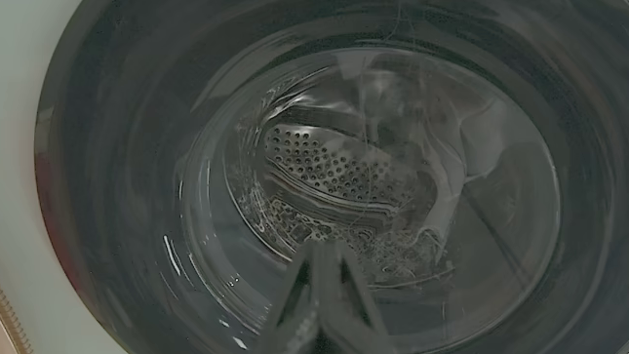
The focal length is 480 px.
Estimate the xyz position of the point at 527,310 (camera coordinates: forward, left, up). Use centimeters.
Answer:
(38.2, -17.7, -11.0)

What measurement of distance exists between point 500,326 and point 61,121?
37.9 centimetres

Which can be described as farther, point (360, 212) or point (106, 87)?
point (360, 212)

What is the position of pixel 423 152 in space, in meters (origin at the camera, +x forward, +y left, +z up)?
(0.377, -0.086, 0.018)

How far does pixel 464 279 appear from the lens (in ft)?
1.350

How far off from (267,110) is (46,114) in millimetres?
151

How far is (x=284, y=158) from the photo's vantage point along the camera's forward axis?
15.92 inches

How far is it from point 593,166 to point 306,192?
8.63 inches

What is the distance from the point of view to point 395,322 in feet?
1.479

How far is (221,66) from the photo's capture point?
12.75 inches

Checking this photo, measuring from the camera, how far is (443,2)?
0.935ft

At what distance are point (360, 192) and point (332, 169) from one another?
3.2 centimetres

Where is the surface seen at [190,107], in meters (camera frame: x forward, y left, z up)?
(0.338, 0.085, 0.047)

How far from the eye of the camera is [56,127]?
32.7 centimetres

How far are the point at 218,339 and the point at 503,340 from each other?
25.9 centimetres

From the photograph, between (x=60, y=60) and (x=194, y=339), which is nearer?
(x=60, y=60)

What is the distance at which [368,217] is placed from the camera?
1.390 feet

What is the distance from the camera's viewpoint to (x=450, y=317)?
0.427 m

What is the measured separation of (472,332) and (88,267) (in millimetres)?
334

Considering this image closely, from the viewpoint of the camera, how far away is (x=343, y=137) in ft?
1.268

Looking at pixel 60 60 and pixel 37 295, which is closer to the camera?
pixel 60 60
